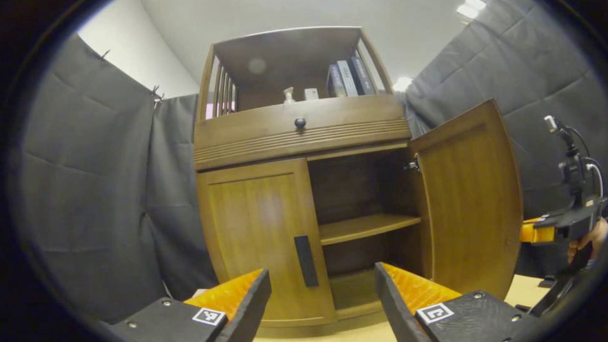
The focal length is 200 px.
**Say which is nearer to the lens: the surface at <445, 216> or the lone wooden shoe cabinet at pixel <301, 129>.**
The surface at <445, 216>

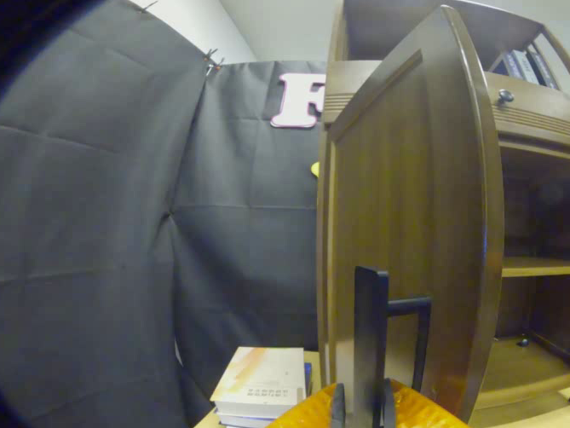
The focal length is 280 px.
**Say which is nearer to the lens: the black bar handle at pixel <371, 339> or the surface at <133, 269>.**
The black bar handle at pixel <371, 339>

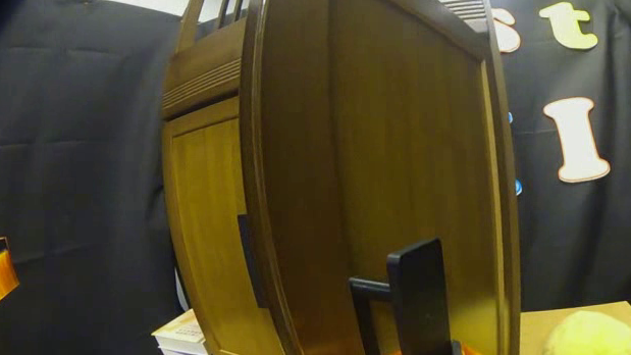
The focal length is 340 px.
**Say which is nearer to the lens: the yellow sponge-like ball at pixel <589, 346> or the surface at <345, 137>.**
The surface at <345, 137>

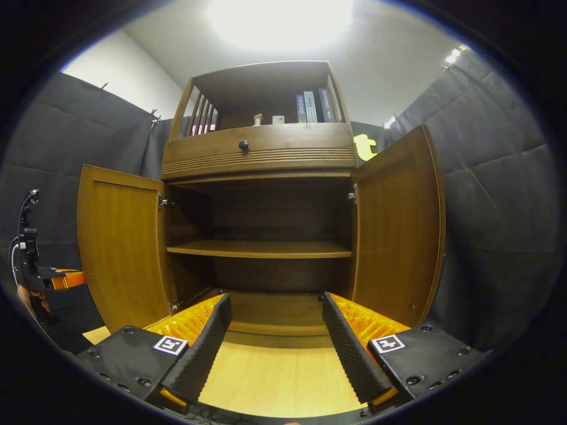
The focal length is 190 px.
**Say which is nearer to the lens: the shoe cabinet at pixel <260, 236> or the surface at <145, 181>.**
The surface at <145, 181>

